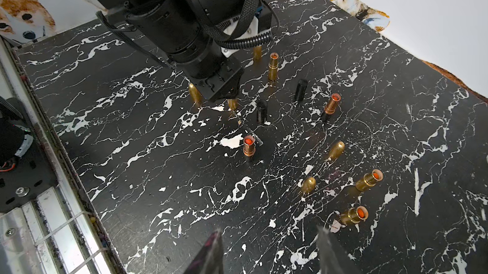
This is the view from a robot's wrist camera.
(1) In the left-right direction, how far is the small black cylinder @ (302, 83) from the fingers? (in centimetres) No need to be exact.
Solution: 6 cm to the right
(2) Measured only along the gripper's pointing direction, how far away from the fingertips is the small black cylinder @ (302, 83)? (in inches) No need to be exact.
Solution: 13 in
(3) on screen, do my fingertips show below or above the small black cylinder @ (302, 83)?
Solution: below
